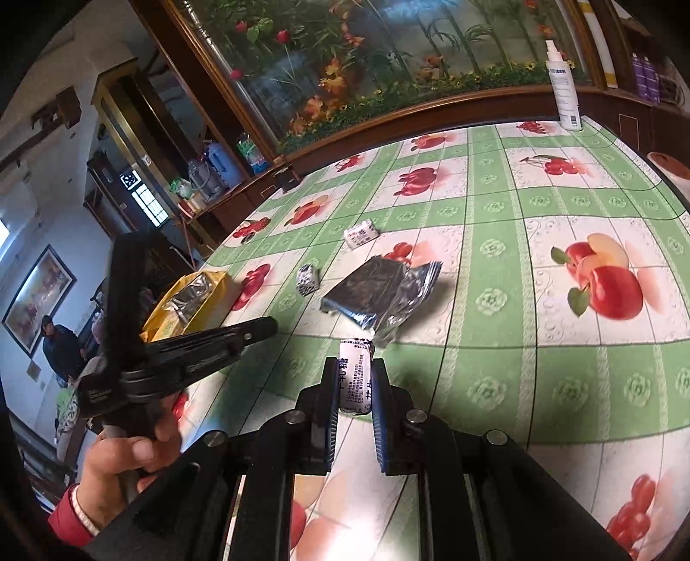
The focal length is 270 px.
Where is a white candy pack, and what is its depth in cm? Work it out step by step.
Location: (355, 376)
Edges: (353, 414), (356, 338)
Size in pixels = √((356 - 353)² + (414 - 338)²) = 76 px
True size ≈ 3.5 cm
Distance from the camera = focal length · true size / size in pixels = 270 · 3.5 / 76 = 12.4 cm
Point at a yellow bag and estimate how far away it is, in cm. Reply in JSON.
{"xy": [194, 297], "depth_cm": 31.0}
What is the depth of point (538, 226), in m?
0.19
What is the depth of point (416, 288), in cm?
17.5
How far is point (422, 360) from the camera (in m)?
0.17
